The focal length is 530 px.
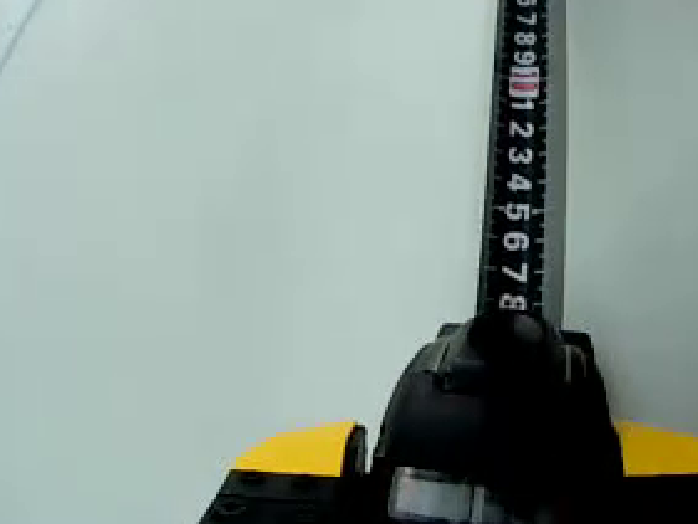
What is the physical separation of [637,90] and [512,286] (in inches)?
3.74

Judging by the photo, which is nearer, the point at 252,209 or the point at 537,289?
the point at 537,289

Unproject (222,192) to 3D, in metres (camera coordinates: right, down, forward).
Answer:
(-0.056, -0.028, 0.224)

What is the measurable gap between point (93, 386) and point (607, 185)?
23.8 cm

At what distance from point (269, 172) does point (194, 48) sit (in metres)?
0.10

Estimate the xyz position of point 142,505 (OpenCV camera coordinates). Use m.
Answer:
(-0.096, 0.105, 0.200)

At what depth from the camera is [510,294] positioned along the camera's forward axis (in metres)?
0.17

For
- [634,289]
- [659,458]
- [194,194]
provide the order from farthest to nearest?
[194,194]
[634,289]
[659,458]

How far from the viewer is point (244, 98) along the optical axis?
23.6cm

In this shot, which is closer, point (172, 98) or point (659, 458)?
point (659, 458)

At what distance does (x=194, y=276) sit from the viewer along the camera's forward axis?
21.8cm

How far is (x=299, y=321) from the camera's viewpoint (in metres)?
0.20

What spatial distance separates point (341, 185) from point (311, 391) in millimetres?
79

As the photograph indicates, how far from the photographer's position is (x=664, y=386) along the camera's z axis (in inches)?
5.82

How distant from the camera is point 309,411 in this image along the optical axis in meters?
0.19

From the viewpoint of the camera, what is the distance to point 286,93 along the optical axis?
0.23 m

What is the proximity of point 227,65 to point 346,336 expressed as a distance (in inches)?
5.81

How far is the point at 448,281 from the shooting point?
0.18m

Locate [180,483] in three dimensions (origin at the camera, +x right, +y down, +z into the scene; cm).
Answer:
(-7.4, 9.0, 19.7)

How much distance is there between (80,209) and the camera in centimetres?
25.5

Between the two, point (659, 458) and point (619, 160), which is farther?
point (619, 160)

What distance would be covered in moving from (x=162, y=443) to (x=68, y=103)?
21.2cm

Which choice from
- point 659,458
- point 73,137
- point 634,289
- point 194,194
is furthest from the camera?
point 73,137
